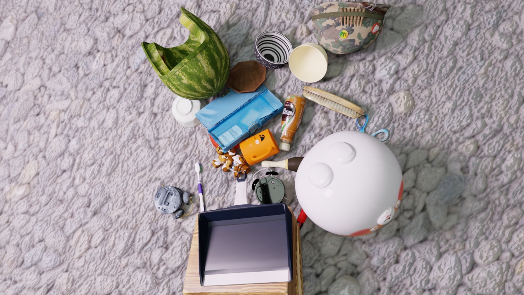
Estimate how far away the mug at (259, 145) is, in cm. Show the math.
Edge pixels: (243, 155), (274, 139)
Actual size ≈ 10.5 cm
Size in pixels = √((274 - 243)² + (155 - 139)²) = 35 px
Focal length ≈ 380 px
Distance = focal length × actual size / size in pixels = 380 × 10.5 / 35 = 114.0 cm
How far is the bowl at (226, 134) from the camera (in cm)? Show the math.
Edge pixels: (213, 137), (244, 115)
Actual size ≈ 12.1 cm
Size in pixels = √((244 - 213)² + (137 - 115)²) = 38 px
Distance = focal length × actual size / size in pixels = 380 × 12.1 / 38 = 121.0 cm
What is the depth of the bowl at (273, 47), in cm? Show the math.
Edge pixels: (254, 49), (293, 49)
Actual size ≈ 11.9 cm
Size in pixels = 293 - 254 = 39 px
Distance = focal length × actual size / size in pixels = 380 × 11.9 / 39 = 115.9 cm
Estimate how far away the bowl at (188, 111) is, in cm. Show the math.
Edge pixels: (172, 104), (206, 104)
Actual size ≈ 11.0 cm
Size in pixels = 206 - 172 = 34 px
Distance = focal length × actual size / size in pixels = 380 × 11.0 / 34 = 122.9 cm
